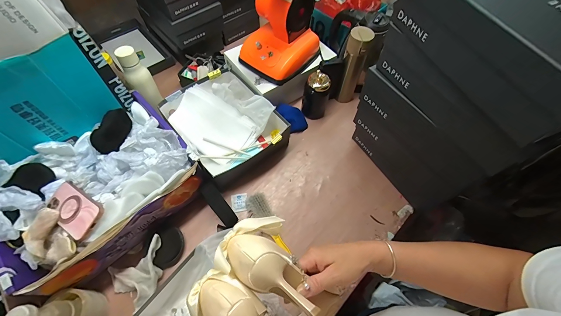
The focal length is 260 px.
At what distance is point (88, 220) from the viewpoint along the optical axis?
20.00 inches

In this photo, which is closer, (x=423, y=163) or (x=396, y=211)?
(x=423, y=163)

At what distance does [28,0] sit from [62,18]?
0.920 feet

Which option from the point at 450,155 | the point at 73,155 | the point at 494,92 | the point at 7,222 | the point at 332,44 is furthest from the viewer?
the point at 332,44

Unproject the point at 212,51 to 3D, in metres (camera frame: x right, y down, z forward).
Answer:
(-0.255, -0.400, 0.958)

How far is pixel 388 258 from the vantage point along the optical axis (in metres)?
0.363

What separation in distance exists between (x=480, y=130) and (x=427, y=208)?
34.0 cm

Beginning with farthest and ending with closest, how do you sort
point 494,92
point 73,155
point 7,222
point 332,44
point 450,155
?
1. point 332,44
2. point 73,155
3. point 7,222
4. point 450,155
5. point 494,92

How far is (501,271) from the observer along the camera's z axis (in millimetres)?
333

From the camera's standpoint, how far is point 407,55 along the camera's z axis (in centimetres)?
45.5

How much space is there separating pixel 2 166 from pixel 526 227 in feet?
4.281

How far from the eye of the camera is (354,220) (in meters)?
0.674

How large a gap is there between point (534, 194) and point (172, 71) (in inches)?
46.68

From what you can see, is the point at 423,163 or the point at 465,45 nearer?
the point at 465,45

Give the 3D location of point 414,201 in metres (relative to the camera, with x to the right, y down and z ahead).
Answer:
(0.357, 0.116, 0.685)

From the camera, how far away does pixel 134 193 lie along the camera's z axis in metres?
0.536

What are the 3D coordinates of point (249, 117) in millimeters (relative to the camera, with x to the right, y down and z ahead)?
(-92, -121, 758)

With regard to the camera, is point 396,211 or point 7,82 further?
point 396,211

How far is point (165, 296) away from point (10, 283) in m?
0.266

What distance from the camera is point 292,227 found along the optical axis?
0.666 meters

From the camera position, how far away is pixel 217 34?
0.938 metres

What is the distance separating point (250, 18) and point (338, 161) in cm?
65.6

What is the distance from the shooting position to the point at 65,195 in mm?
551
